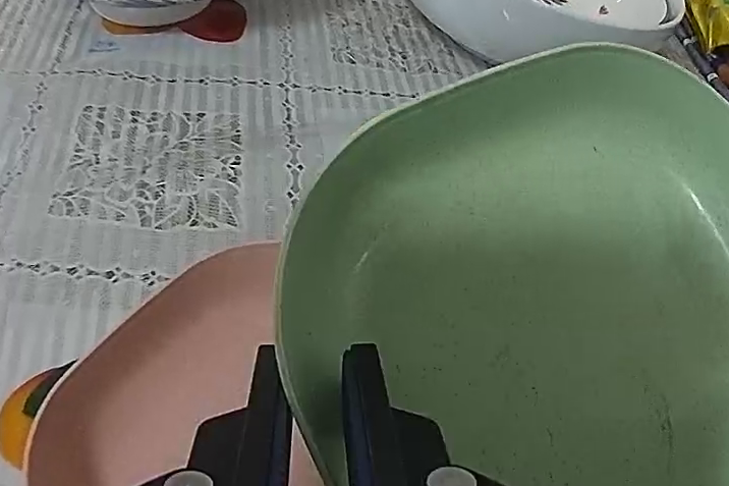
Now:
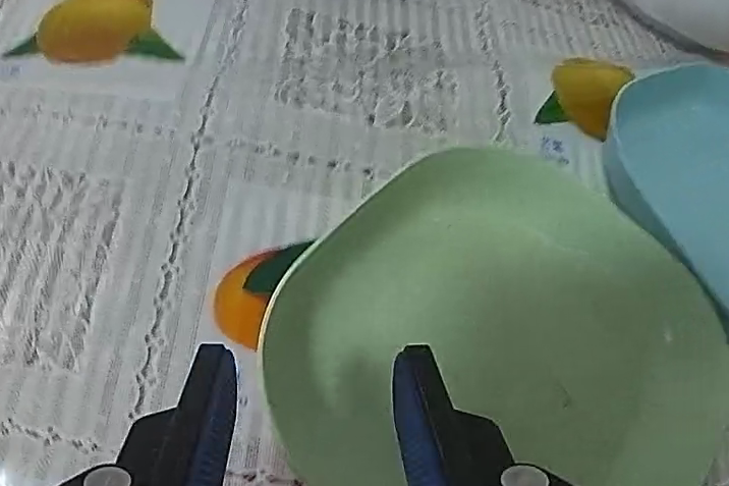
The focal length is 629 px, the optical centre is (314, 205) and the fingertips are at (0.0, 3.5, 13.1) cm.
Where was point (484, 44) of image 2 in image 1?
[287, 116]
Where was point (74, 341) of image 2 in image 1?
out of view
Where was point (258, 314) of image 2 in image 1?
[26, 438]
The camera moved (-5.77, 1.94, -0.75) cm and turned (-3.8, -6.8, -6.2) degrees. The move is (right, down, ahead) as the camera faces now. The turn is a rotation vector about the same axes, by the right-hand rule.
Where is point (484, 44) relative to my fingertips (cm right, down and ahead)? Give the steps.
Same point in image 1: (287, 116)
Lens distortion: too large to triangulate
Estimated depth ≈ 29.9 cm
Right of the camera ≈ 8.5 cm
Down from the camera ≈ -8.1 cm
From the fingertips = (right, down, depth) − fingertips = (8.5, -8.1, 29.9) − (0.0, 3.5, 13.1) = (8.5, -11.6, 16.8) cm
Between the fingers? no
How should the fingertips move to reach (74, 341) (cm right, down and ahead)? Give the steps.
Same point in image 1: out of view, so can't triangulate
Estimated depth ≈ 19.0 cm
Right of the camera ≈ -7.8 cm
Down from the camera ≈ 4.4 cm
From the fingertips = (right, down, depth) − fingertips = (-7.8, 4.4, 19.0) − (0.0, 3.5, 13.1) = (-7.8, 0.9, 5.9) cm
Between the fingers? no
